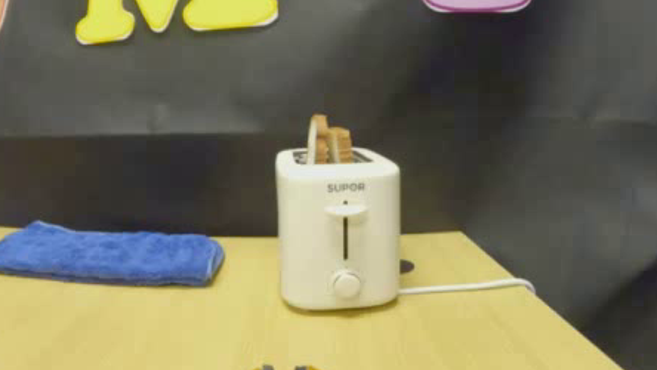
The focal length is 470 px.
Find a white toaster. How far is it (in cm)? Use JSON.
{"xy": [338, 199], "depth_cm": 45.2}
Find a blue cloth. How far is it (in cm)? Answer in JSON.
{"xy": [61, 253], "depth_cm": 57.3}
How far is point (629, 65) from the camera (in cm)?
55.8
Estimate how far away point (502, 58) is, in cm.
61.2
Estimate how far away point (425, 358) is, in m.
0.356
